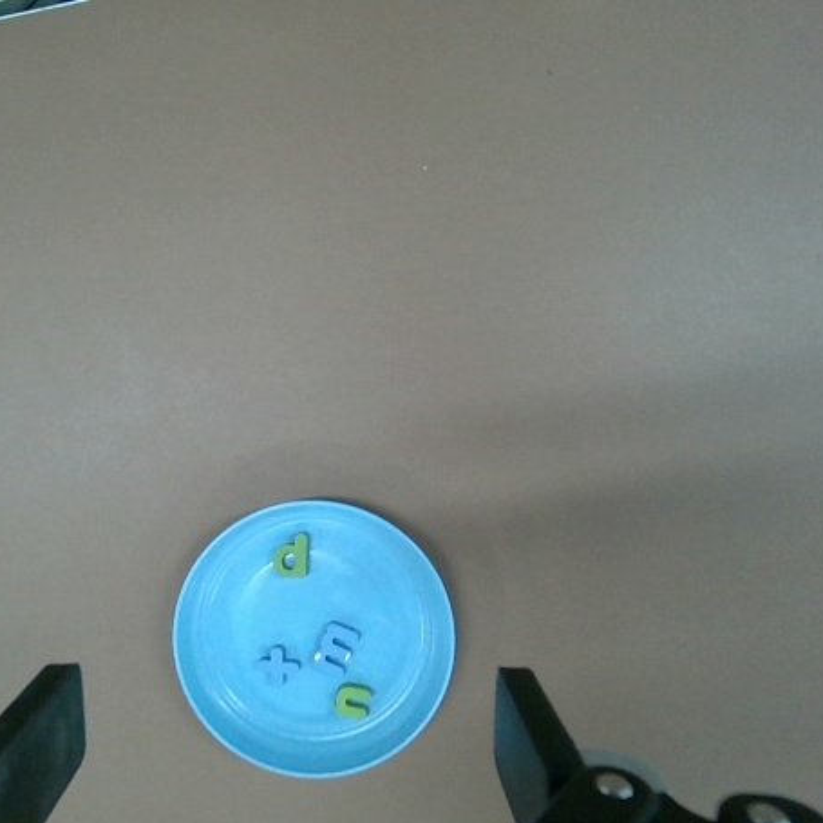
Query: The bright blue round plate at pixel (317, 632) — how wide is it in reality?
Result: 19.8 centimetres
